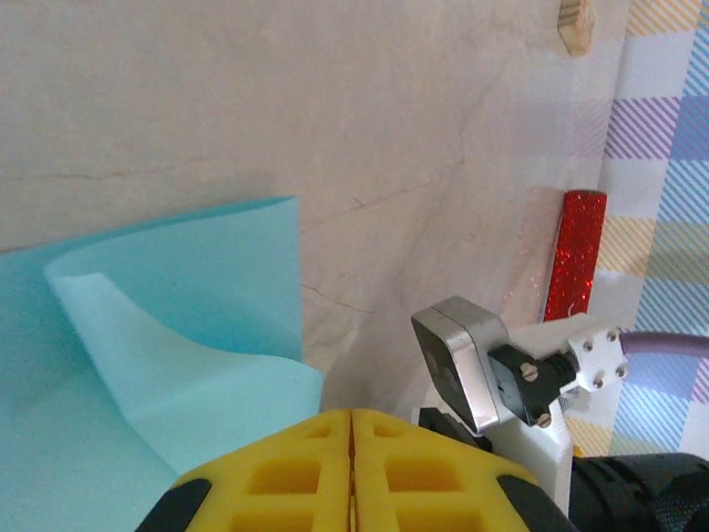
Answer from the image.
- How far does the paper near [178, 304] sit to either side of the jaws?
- Roughly 4.7 cm left for the paper near [178, 304].
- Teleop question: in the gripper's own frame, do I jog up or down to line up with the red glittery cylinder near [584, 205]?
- Go down.
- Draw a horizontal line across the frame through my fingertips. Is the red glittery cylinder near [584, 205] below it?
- No.
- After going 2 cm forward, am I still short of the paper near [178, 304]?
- yes
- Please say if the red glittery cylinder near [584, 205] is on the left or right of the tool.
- Confirmed: right.
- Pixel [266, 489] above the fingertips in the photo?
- No.
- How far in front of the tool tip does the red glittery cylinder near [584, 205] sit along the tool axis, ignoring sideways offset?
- That'd be 35.5 cm.
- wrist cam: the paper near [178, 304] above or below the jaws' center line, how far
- 1.2 cm up in the wrist view.
